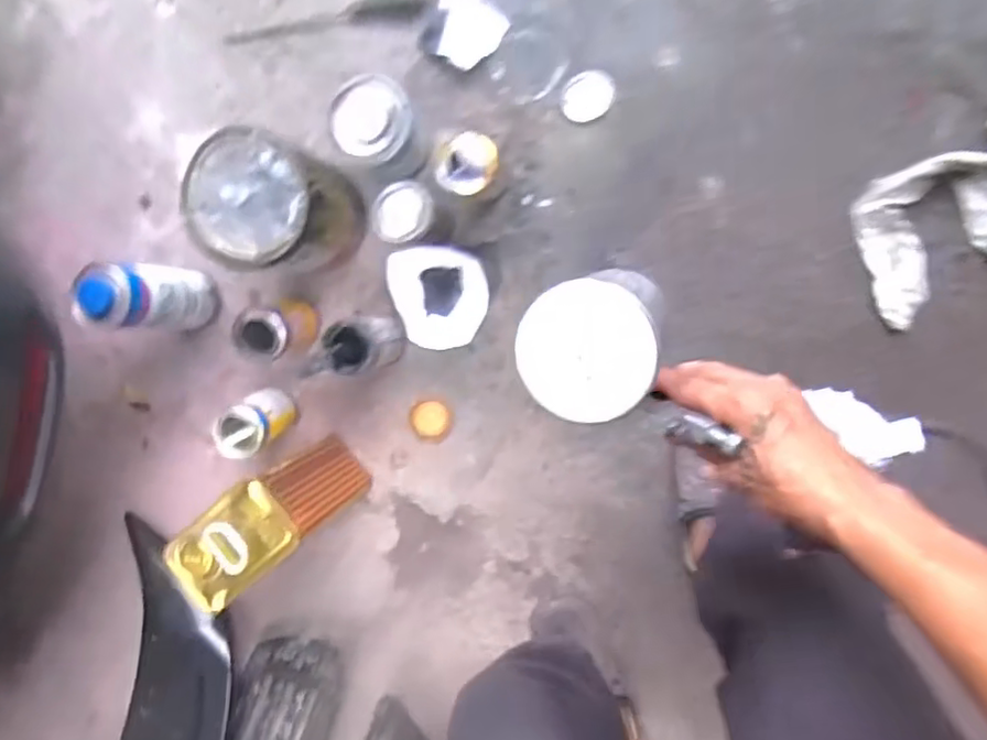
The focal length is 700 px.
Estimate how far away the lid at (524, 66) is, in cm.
95.5
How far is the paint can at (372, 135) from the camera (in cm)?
93.2
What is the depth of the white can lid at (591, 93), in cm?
95.1
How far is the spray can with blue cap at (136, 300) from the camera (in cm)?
96.7
